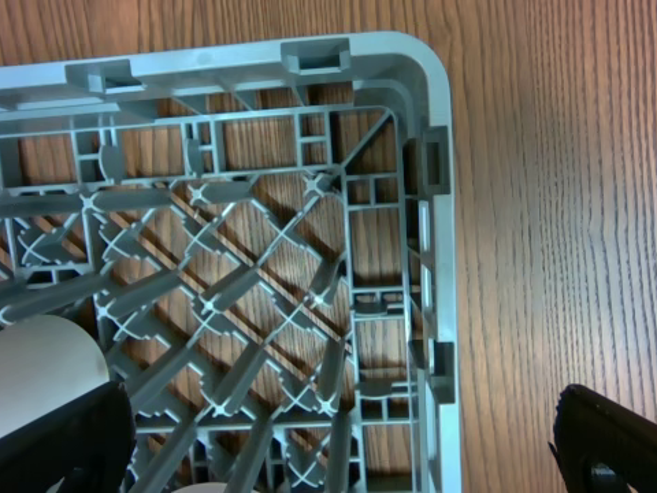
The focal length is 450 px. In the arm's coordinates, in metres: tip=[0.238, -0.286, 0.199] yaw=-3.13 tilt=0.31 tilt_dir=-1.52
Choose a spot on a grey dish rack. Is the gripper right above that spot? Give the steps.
Grey dish rack: at (82, 100)
Going straight down, the gripper lands at: (347, 261)
Error right in the image ~ -0.138 m
Error up in the image ~ 0.092 m
Image right, in the arm's axes = (cos(yaw), sin(yaw)) = (cos(-3.13), sin(-3.13)) = (-1.000, -0.012)
Image up, in the arm's axes = (-sin(yaw), cos(yaw)) = (0.012, -1.000)
Move = error right * image right + error up * image up = -0.138 * (-1.000, -0.012) + 0.092 * (0.012, -1.000) = (0.139, -0.090) m
Goal = tip + move = (0.238, -0.286) + (0.139, -0.090) = (0.377, -0.376) m
Length of the move = sqrt(0.139**2 + (-0.090)**2) = 0.166 m
Lined up (within 0.02 m)? 0.166 >= 0.02, so no
